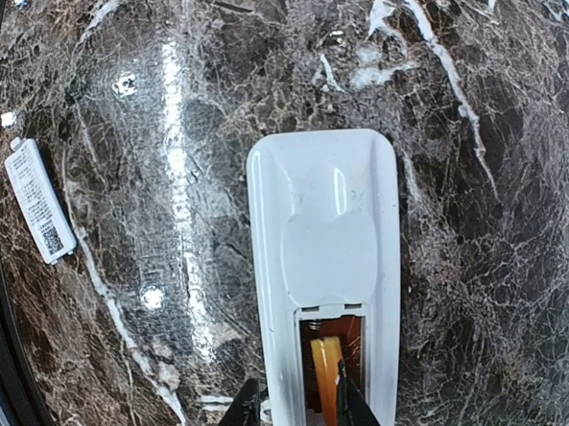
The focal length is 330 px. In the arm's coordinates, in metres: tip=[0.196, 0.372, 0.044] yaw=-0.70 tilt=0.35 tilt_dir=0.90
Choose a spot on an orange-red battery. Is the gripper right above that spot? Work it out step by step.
Orange-red battery: at (326, 378)
Spot straight below the gripper: (298, 374)
Error right in the picture ≈ 0.009 m
Error up in the picture ≈ 0.002 m
Picture right, in the arm's axes = (cos(yaw), sin(yaw)) = (cos(-0.70), sin(-0.70)) = (0.765, -0.644)
Picture up, in the arm's axes = (-sin(yaw), cos(yaw)) = (0.644, 0.765)
Move = error right × picture right + error up × picture up = 0.009 × (0.765, -0.644) + 0.002 × (0.644, 0.765) = (0.008, -0.004) m
Target = tip + move = (0.196, 0.372) + (0.008, -0.004) = (0.204, 0.368) m
Distance to move = √(0.008² + (-0.004)²) = 0.009 m
Lined up (within 0.02 m)? 0.009 < 0.02, so yes
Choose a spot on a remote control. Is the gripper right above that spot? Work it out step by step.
Remote control: at (326, 245)
Spot straight below the gripper: (298, 374)
Error right in the picture ≈ 0.009 m
Error up in the picture ≈ 0.045 m
Picture right, in the arm's axes = (cos(yaw), sin(yaw)) = (cos(-0.70), sin(-0.70)) = (0.765, -0.644)
Picture up, in the arm's axes = (-sin(yaw), cos(yaw)) = (0.644, 0.765)
Move = error right × picture right + error up × picture up = 0.009 × (0.765, -0.644) + 0.045 × (0.644, 0.765) = (0.036, 0.029) m
Target = tip + move = (0.196, 0.372) + (0.036, 0.029) = (0.232, 0.401) m
Distance to move = √(0.036² + 0.029²) = 0.046 m
Lined up (within 0.02 m)? 0.046 ≥ 0.02, so no
